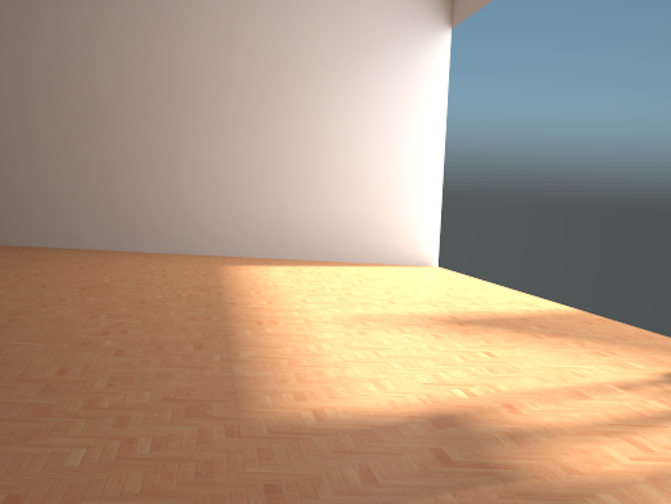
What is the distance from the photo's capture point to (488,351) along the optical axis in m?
7.06

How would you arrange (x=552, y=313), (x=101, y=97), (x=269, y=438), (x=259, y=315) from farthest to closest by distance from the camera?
(x=101, y=97) > (x=552, y=313) > (x=259, y=315) > (x=269, y=438)

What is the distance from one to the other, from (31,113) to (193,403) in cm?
1260

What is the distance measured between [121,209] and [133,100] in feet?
5.09

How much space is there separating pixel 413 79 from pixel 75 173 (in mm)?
5033

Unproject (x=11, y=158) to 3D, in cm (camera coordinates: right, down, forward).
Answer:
(-456, -131, 1650)

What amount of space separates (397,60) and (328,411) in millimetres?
12789

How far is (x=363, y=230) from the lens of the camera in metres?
17.1

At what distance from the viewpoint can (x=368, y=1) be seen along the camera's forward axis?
16.9 meters

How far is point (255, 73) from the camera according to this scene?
55.2 feet

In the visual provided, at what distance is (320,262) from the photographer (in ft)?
54.3

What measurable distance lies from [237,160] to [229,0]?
2.27 metres

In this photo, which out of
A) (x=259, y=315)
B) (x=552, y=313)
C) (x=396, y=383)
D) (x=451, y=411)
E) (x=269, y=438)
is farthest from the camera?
(x=552, y=313)

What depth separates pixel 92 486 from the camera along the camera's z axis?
10.9 ft

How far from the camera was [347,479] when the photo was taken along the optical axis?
11.7ft

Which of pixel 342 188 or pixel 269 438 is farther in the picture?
pixel 342 188

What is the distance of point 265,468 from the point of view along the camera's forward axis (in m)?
3.66

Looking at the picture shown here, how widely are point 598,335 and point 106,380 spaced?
430 cm

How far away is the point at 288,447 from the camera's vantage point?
399 centimetres

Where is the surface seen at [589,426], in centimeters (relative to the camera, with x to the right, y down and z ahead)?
(101, 70, 472)

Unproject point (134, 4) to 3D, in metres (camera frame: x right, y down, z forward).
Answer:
(-2.84, -3.49, 16.59)

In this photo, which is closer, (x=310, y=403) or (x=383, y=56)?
(x=310, y=403)

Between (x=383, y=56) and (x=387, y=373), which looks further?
(x=383, y=56)
